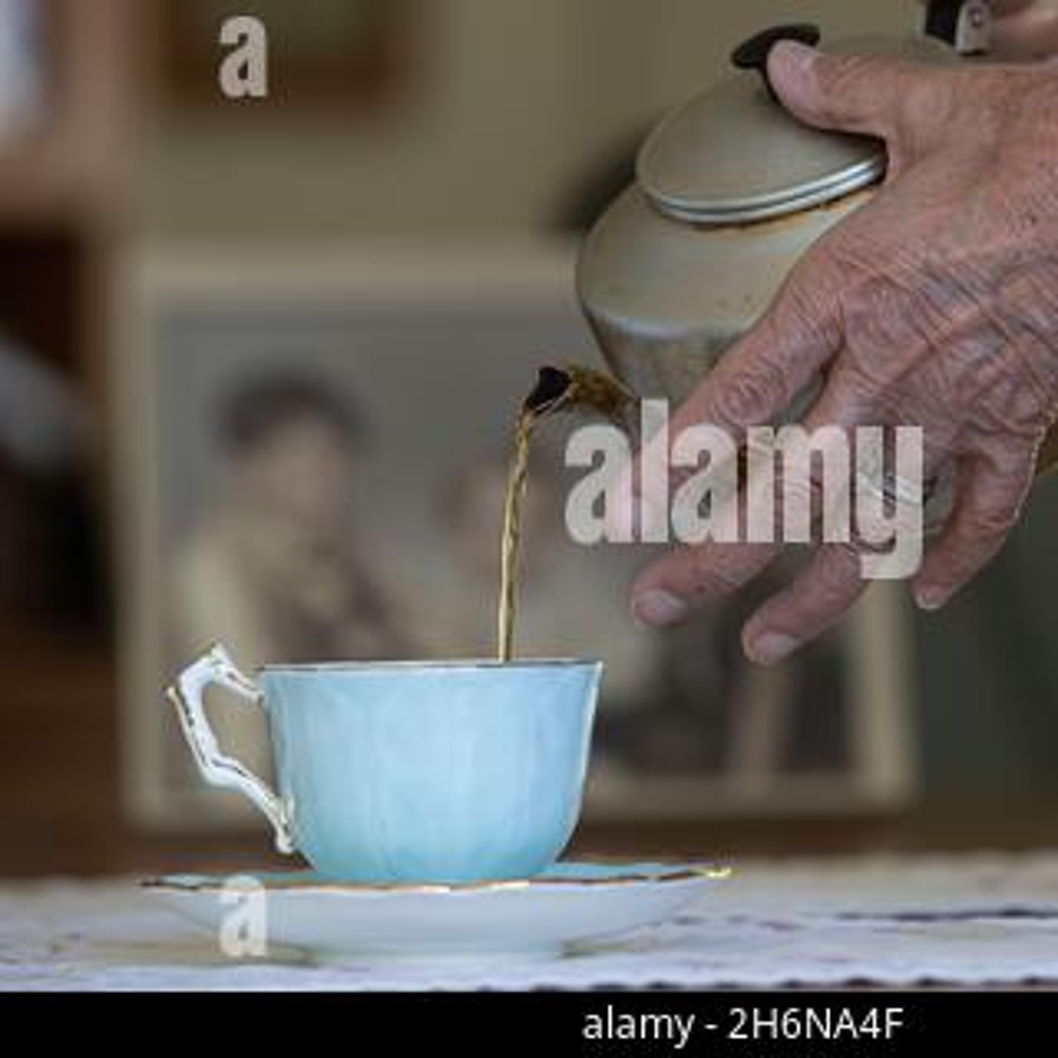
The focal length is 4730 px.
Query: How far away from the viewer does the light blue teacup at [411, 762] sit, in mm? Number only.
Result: 1157
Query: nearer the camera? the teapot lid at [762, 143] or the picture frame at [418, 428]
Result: teapot lid
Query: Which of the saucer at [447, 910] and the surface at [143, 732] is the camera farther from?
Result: surface at [143, 732]
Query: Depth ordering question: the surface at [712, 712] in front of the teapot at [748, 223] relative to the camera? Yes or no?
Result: No.
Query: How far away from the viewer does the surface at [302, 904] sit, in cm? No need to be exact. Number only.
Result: 112
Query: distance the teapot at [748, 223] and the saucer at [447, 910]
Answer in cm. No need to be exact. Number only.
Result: 20
